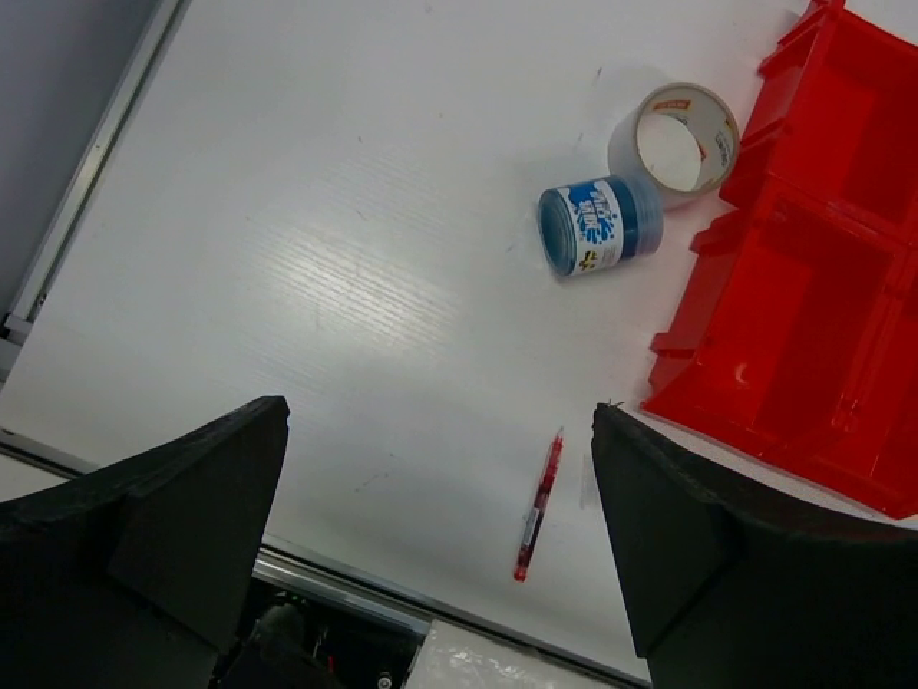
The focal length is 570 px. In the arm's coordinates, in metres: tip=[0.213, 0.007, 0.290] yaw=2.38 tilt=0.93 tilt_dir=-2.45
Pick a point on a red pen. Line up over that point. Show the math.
Red pen: pixel (540, 503)
Where the gripper would land: (394, 384)
Gap right in the picture: about 0.115 m
Gap up in the picture: about -0.093 m
Picture right, in the arm's axes = (cos(yaw), sin(yaw)) = (cos(2.38), sin(2.38)) = (-0.724, 0.690)
Picture up, in the arm's axes = (-sin(yaw), cos(yaw)) = (-0.690, -0.724)
Move = gap right * picture right + gap up * picture up = 0.115 * (-0.724, 0.690) + (-0.093) * (-0.690, -0.724) = (-0.019, 0.147) m
Goal = tip + move = (0.213, 0.007) + (-0.019, 0.147) = (0.194, 0.154) m
Distance to move = sqrt((-0.019)^2 + 0.147^2) = 0.148 m
Already lined up (within 0.02 m)? 0.148 >= 0.02, so no
